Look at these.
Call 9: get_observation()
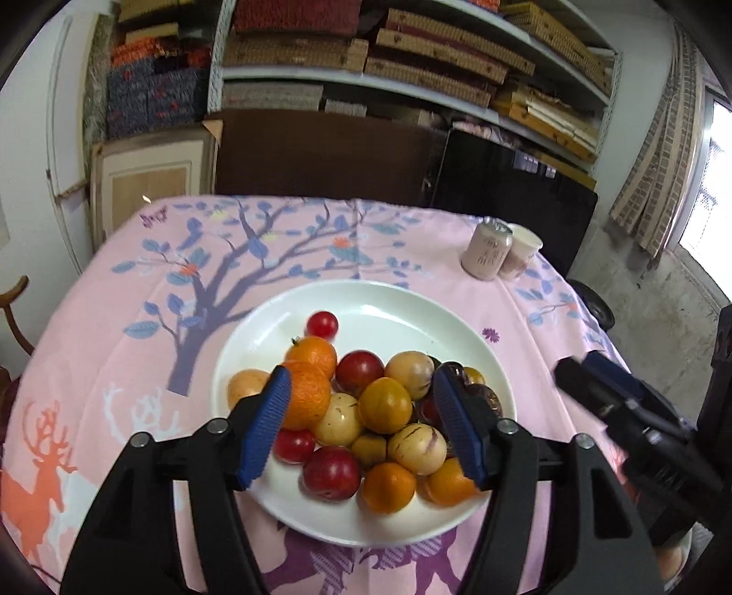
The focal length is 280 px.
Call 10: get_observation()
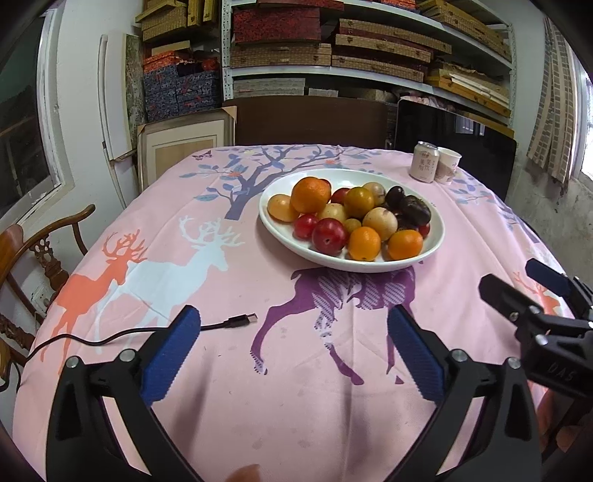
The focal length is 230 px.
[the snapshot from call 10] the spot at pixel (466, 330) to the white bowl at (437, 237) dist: 11.9 cm
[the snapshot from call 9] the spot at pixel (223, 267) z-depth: 32.8 cm
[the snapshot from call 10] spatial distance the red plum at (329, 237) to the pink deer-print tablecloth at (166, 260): 19.1 cm
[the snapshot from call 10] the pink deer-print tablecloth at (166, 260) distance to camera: 24.4 cm
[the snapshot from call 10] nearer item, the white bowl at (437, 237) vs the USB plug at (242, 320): the USB plug
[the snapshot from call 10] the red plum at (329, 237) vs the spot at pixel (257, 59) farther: the spot at pixel (257, 59)
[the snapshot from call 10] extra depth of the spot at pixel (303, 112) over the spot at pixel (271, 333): 86.8 cm
